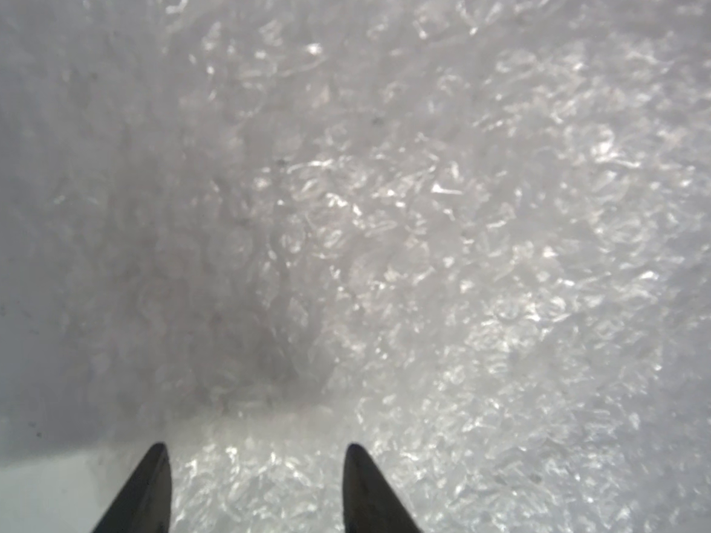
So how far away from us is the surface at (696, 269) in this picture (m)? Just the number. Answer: 0.135
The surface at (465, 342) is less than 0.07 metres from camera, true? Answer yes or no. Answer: No.
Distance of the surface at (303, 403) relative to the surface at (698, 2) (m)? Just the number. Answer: 0.120
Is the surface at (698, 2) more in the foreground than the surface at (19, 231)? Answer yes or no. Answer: No.
